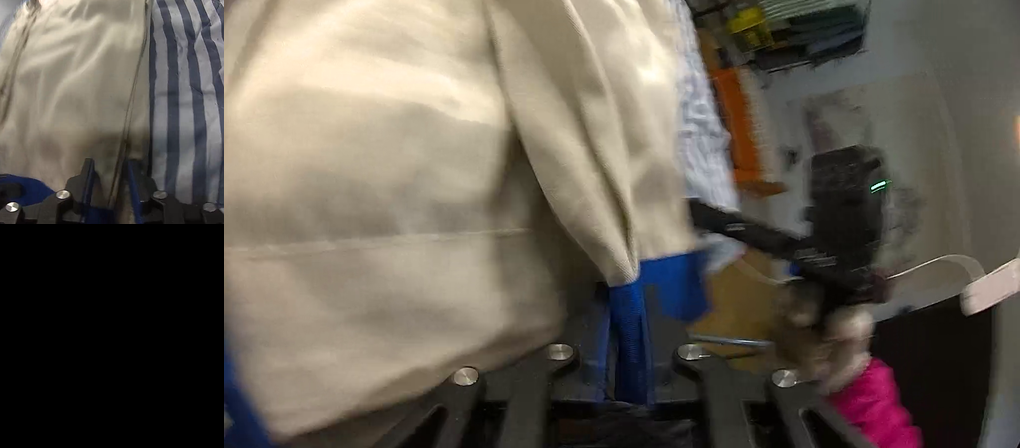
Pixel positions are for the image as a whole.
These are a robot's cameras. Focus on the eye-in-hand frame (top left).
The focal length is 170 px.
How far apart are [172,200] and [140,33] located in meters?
0.14

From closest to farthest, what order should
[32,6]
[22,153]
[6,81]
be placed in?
[22,153], [6,81], [32,6]

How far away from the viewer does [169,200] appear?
0.235 feet

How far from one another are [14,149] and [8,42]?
33.5cm

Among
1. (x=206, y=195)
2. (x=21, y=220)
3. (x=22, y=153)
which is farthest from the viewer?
(x=22, y=153)

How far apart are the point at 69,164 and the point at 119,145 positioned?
53mm

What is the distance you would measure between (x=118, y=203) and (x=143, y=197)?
0.184 feet

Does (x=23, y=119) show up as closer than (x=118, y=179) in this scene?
No

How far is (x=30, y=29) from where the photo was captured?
317 millimetres

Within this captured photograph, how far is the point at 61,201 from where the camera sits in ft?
0.23

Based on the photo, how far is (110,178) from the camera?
0.12 meters

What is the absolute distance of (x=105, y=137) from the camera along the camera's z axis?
0.13 metres

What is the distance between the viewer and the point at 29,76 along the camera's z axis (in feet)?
0.73

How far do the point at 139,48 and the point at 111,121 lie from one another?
0.07 meters

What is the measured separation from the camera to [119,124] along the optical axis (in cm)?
13.0

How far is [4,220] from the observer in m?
0.05

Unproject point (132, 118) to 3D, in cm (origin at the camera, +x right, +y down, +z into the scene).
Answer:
(1.6, 0.5, 12.9)

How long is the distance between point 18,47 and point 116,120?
0.32 m

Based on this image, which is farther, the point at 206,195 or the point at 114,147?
the point at 114,147

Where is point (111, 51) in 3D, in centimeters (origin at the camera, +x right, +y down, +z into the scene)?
(0.0, -5.6, 14.8)

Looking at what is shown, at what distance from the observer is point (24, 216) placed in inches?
2.40

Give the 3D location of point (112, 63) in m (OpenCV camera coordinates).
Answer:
(0.000, -0.043, 0.144)

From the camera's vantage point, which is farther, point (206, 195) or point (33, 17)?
point (33, 17)
